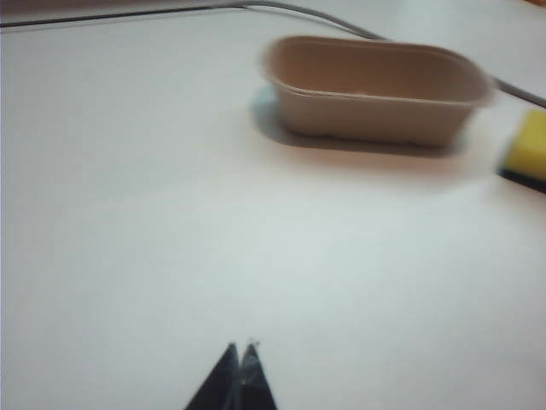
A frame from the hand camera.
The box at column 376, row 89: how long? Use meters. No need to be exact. 0.16
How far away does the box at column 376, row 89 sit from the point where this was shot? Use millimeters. 370
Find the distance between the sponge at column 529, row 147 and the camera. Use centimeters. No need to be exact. 29
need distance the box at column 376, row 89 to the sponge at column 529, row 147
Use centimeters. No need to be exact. 14
